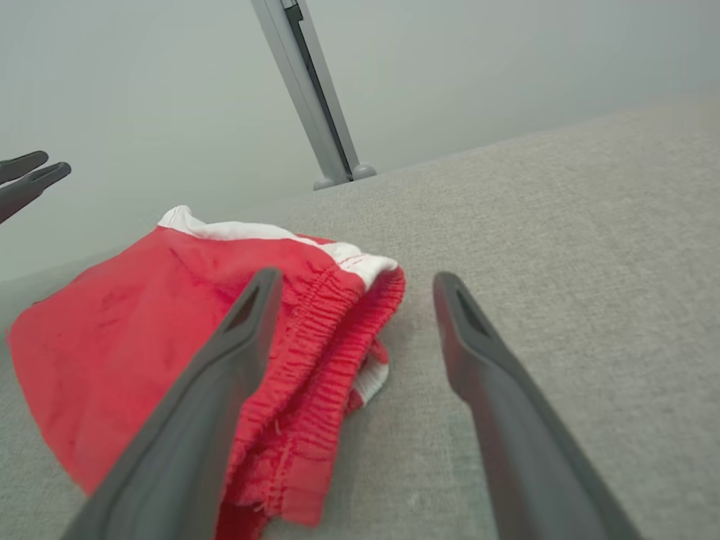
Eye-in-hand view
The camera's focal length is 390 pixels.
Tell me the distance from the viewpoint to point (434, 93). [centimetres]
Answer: 54.3 cm
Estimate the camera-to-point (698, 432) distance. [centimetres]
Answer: 11.7 cm
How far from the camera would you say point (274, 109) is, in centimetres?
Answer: 56.3 cm
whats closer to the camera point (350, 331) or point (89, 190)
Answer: point (350, 331)
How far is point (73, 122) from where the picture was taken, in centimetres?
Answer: 59.0 cm
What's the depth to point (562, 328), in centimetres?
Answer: 15.7 cm
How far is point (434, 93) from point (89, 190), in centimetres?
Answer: 60.6 cm
